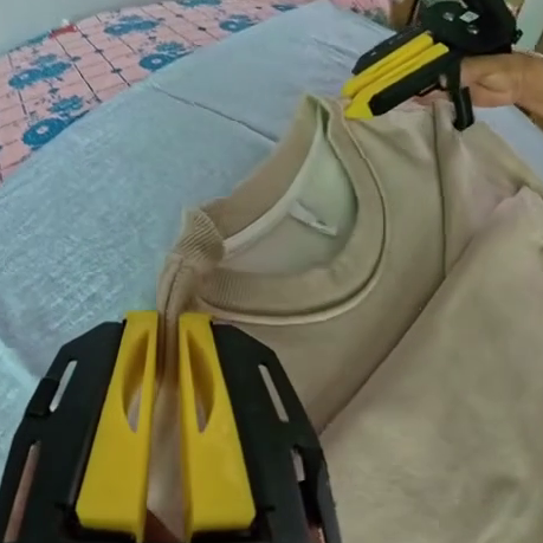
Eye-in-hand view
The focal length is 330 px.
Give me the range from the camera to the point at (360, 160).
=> approx. 33.2 centimetres
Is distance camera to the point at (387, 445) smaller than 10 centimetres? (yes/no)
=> no
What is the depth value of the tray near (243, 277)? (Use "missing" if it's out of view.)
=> missing
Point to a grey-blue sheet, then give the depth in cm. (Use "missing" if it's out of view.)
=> (63, 240), 23.9 centimetres
